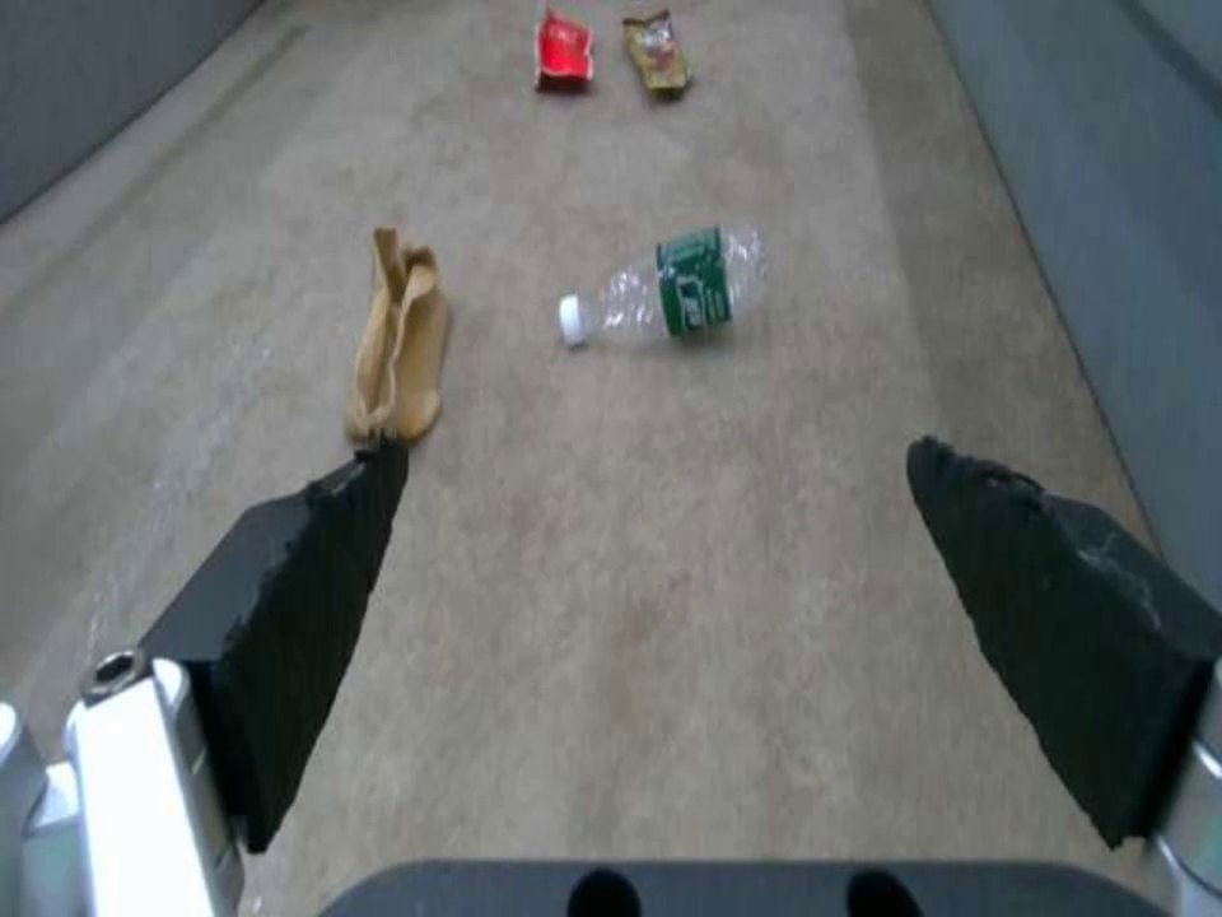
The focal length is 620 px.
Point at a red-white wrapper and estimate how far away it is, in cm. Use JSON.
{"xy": [561, 49], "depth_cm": 86.4}
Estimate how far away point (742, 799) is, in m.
0.34
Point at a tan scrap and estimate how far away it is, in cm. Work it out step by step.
Location: (402, 344)
Edges: (363, 335), (446, 348)
Apparent size = √((446 - 363)² + (348 - 335)²) = 84 px
Physical size ≈ 7.0 cm
Distance = focal length × physical size / apparent size = 620 × 7.0 / 84 = 51.7 cm
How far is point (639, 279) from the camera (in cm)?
53.4
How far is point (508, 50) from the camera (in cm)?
98.3
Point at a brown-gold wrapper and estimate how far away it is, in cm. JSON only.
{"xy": [656, 52], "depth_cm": 88.4}
